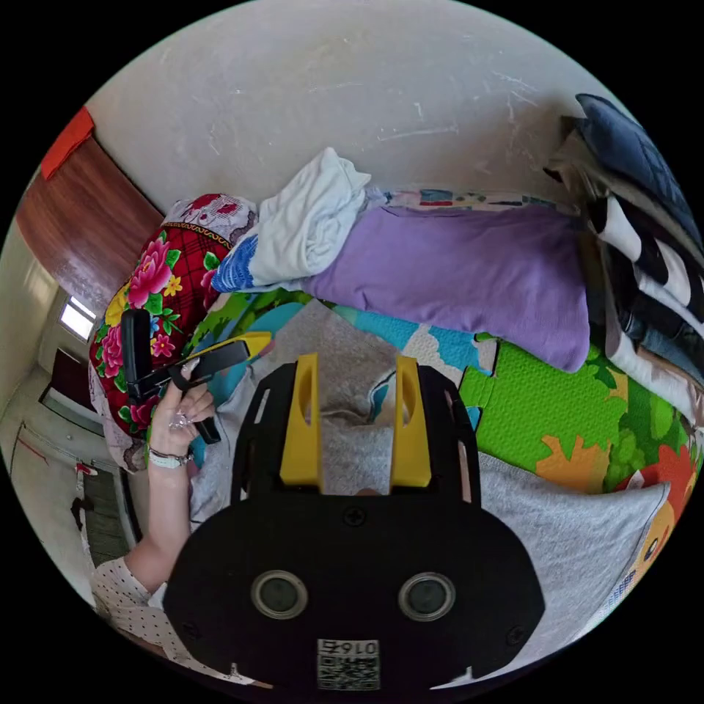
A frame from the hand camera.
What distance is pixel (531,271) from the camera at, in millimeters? Roughly 184 millimeters.
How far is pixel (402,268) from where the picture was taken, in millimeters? I'd say 293 millimeters.
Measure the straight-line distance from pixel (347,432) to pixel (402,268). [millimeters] I'd say 246 millimeters.
